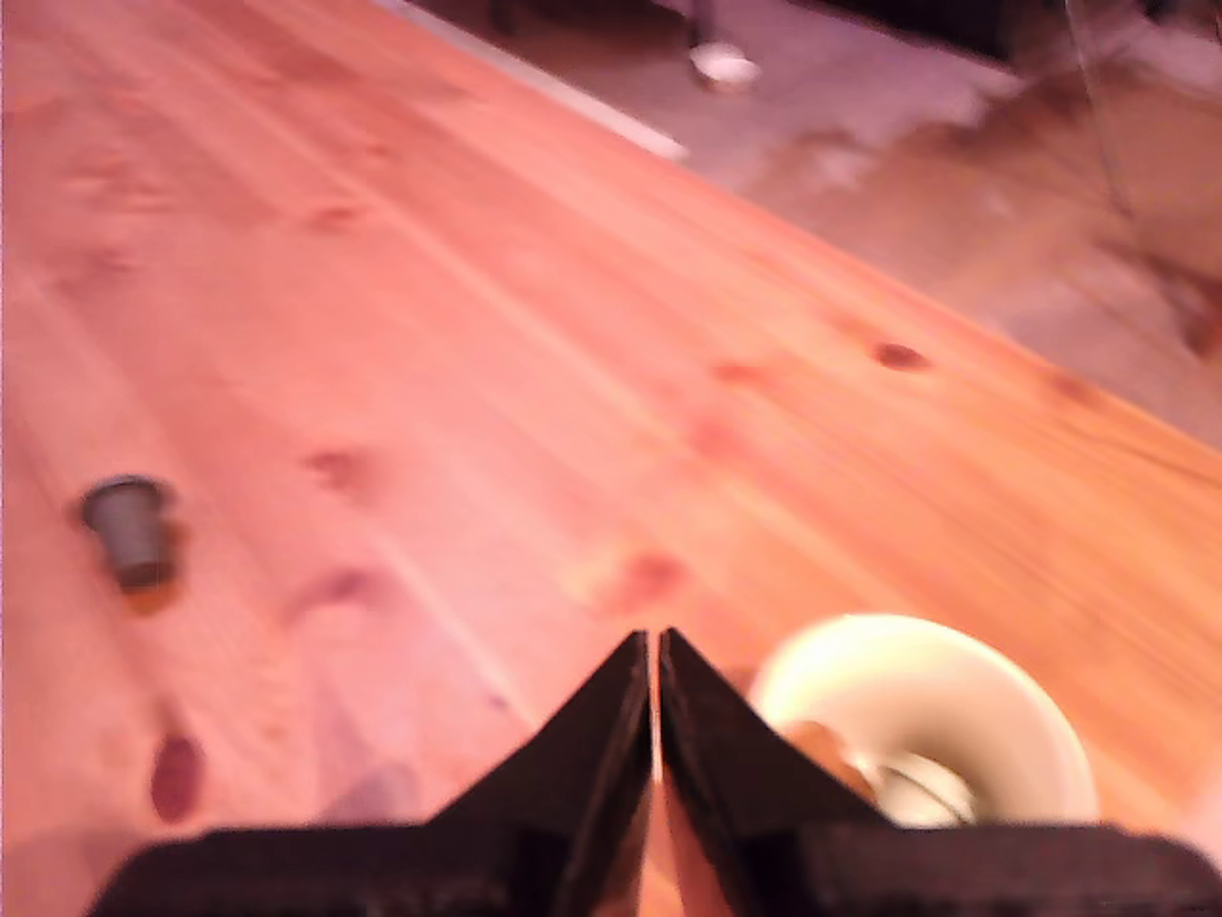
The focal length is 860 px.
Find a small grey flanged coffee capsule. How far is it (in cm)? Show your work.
Location: (121, 507)
Opposite edges: (123, 476), (129, 588)
Size in pixels = √((129 − 123)² + (588 − 476)²) = 112 px
Real size ≈ 4.6 cm
Depth = focal length × real size / size in pixels = 860 × 4.6 / 112 = 35.3 cm
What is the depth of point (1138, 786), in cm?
29.4
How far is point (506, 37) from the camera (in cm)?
244.9
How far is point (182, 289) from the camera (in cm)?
50.3
